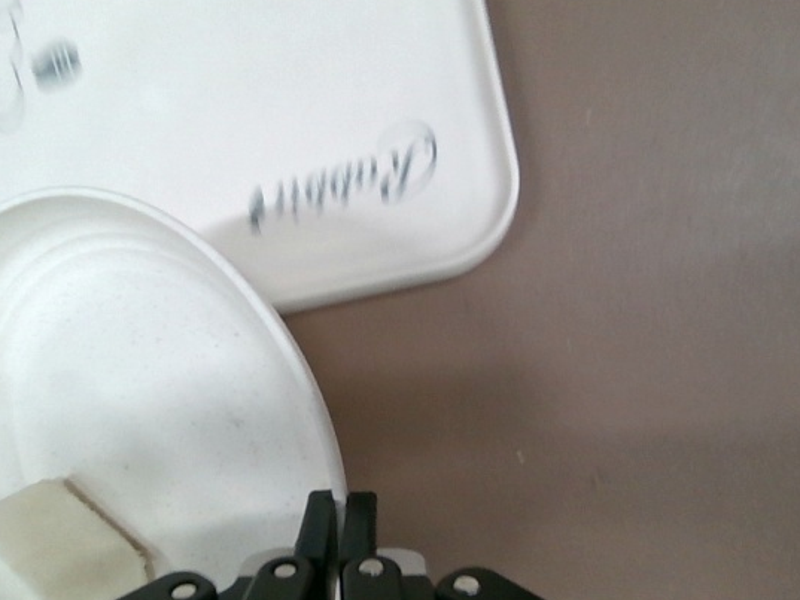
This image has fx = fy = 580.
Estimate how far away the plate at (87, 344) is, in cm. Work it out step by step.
Physical span ≈ 12.1 cm
Opposite edges: (27, 195), (142, 544)
Span in pixels = √((142 − 27)² + (544 − 195)²) = 367 px
Depth = focal length × physical span / span in pixels = 580 × 12.1 / 367 = 19.1 cm
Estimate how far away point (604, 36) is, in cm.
21.5
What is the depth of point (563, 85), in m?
0.22
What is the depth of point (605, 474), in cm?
21.9
